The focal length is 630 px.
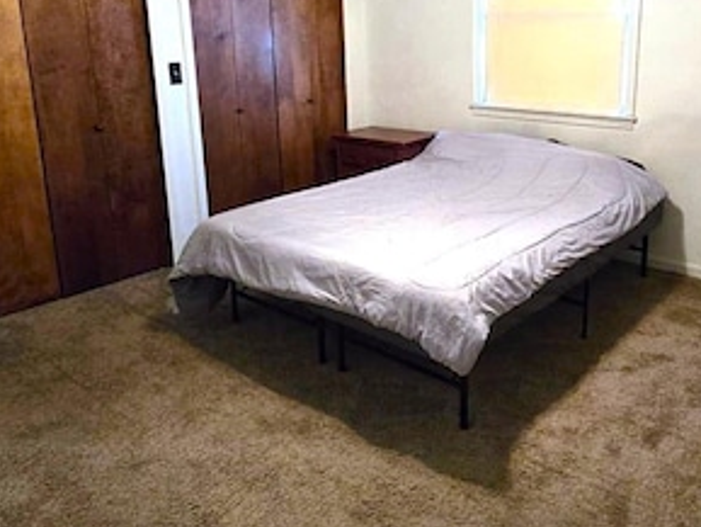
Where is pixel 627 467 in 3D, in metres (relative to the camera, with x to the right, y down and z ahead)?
(0.91, 0.65, 2.05)

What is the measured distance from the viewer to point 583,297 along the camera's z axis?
9.99 ft

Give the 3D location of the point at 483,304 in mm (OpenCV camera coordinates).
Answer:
(472, 129, 2170)

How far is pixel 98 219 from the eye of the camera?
3.68m

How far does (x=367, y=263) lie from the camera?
7.75 feet

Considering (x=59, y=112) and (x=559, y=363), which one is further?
(x=59, y=112)

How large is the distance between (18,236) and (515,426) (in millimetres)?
2592

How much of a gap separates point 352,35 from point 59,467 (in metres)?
3.34

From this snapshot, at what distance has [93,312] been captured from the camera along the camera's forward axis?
3.47 metres

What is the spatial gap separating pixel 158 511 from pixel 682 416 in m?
1.78

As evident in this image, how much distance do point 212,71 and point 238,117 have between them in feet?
1.12

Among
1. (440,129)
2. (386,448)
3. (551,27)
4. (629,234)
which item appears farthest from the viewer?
(440,129)

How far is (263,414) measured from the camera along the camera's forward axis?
8.26ft

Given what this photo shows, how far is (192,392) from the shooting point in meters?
2.69

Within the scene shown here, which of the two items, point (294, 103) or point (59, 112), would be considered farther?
point (294, 103)

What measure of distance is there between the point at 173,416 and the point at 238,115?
7.09ft

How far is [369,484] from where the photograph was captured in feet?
6.93

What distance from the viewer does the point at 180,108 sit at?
3799 mm

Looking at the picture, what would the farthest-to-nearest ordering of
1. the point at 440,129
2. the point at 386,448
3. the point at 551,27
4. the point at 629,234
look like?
the point at 440,129 → the point at 551,27 → the point at 629,234 → the point at 386,448

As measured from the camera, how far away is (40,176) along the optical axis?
3415 mm

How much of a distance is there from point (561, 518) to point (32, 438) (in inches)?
71.4

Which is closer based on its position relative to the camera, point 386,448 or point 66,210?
point 386,448

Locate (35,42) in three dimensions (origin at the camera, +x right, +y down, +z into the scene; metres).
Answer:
(-1.51, -1.10, 3.22)
